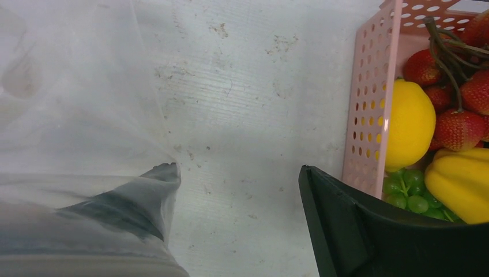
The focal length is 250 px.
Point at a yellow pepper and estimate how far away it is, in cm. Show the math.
Location: (457, 170)
Endpoints: (456, 152), (456, 214)
Apparent span = 214 − 152 = 62 px
Actual span ≈ 5.8 cm
Depth = focal length × actual span / apparent span = 250 × 5.8 / 62 = 23.4 cm
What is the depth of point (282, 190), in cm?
28.4
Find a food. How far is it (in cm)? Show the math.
Location: (461, 125)
Endpoints: (456, 151), (463, 110)
Apparent span = √((463 − 456)² + (151 − 110)²) = 42 px
Actual span ≈ 3.7 cm
Depth = focal length × actual span / apparent span = 250 × 3.7 / 42 = 22.0 cm
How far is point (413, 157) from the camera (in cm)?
23.2
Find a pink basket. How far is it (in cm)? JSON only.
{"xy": [392, 36], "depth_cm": 19.7}
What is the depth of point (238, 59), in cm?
27.1
